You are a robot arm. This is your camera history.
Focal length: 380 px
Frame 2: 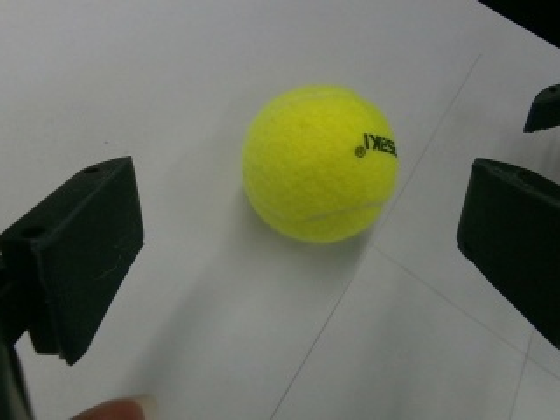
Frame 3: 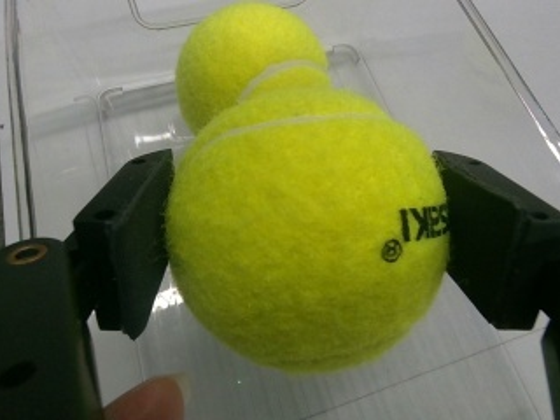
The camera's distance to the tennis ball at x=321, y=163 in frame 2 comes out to 13 cm.
